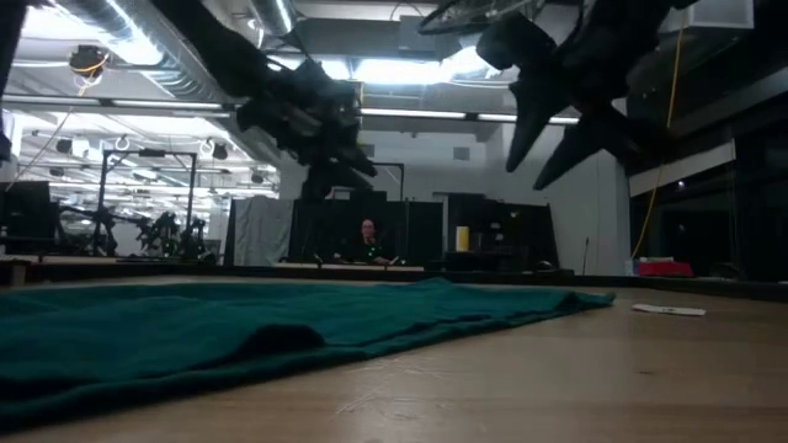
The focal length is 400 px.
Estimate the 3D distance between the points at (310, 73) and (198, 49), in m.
0.149
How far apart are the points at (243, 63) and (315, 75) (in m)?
0.108
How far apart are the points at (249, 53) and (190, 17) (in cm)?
7.7
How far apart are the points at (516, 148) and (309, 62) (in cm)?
39.6
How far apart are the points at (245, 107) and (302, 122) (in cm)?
9.0
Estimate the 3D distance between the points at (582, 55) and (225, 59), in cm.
42.0
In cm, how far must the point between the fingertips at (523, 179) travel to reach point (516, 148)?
2.9
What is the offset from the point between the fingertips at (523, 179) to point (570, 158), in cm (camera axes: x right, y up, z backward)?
3.4, 1.6, 1.6
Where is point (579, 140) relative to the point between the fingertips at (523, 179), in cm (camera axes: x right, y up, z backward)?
4.4, 3.2, 1.0
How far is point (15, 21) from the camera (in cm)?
41.3
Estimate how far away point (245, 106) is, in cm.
56.0
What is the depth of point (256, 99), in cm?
55.8
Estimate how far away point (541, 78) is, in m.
0.309
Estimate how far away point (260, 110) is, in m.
0.555
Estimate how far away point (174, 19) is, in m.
0.511
